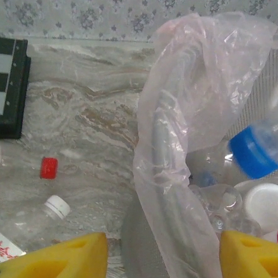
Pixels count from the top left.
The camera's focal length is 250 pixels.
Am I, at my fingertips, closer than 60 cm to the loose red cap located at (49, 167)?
Yep.

